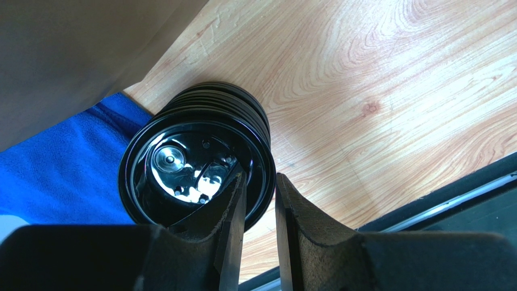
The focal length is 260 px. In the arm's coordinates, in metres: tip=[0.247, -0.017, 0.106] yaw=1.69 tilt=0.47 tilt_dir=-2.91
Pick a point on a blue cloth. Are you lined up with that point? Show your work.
Blue cloth: at (59, 167)
Spot straight below the gripper: (261, 177)
Offset right in the picture ~ -0.183 m
Offset up in the picture ~ -0.031 m, after correcting for the viewing angle (in raw pixels, the point is above the landing spot)
Picture right, in the arm's axes = (cos(yaw), sin(yaw)) = (cos(1.69), sin(1.69)) = (-0.119, 0.993)
Picture up, in the arm's axes = (-sin(yaw), cos(yaw)) = (-0.993, -0.119)
Move = offset right * picture right + offset up * picture up = -0.183 * (-0.119, 0.993) + (-0.031) * (-0.993, -0.119) = (0.053, -0.178) m
Target = tip + move = (0.247, -0.017) + (0.053, -0.178) = (0.300, -0.195) m
Length of the move = sqrt(0.053**2 + (-0.178)**2) = 0.186 m
Lined up (within 0.02 m)? 0.186 >= 0.02, so no
